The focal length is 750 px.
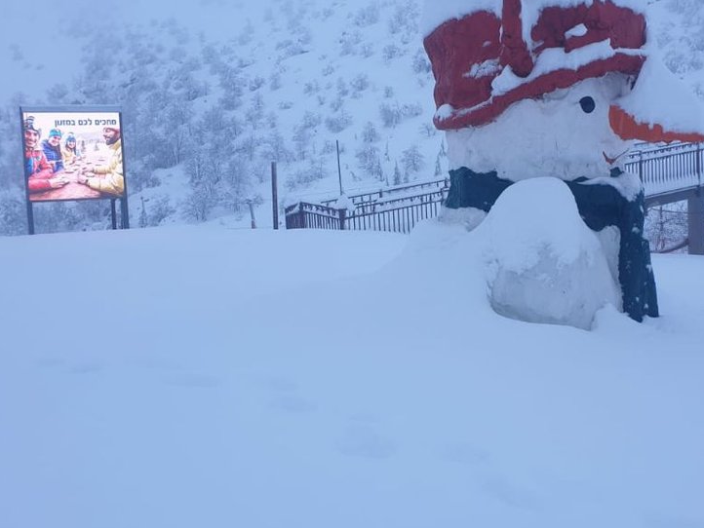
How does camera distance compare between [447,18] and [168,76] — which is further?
[168,76]

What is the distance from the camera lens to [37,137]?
15.7m

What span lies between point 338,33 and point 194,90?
32.1 feet

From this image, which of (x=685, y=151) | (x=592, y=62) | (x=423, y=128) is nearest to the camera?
(x=592, y=62)

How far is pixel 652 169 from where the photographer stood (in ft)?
47.6

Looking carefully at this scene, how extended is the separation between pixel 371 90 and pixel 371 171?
29.4 feet

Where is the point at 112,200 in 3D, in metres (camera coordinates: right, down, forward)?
(-5.09, -1.38, 16.56)

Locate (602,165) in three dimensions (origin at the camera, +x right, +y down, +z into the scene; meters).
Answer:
(1.77, -0.70, 5.13)

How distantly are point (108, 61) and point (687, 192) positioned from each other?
3933 cm

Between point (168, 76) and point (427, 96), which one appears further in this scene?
point (168, 76)

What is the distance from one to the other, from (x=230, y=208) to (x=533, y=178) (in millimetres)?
22510

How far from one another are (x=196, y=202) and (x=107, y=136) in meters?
11.0

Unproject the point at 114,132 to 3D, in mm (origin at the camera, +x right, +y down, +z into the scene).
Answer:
(-4939, -2756, 16162)

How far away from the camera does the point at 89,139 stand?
52.6ft

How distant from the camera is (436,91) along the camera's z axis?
18.8 ft

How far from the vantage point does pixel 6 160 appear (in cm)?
3175

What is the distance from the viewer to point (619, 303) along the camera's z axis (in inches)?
200

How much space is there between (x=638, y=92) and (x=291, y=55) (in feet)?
131

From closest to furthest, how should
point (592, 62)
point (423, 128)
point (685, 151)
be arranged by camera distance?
1. point (592, 62)
2. point (685, 151)
3. point (423, 128)

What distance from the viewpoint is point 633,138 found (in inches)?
200

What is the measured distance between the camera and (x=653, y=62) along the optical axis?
16.9 feet

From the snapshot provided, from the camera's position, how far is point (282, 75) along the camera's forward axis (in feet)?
131

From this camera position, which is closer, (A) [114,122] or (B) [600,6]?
(B) [600,6]
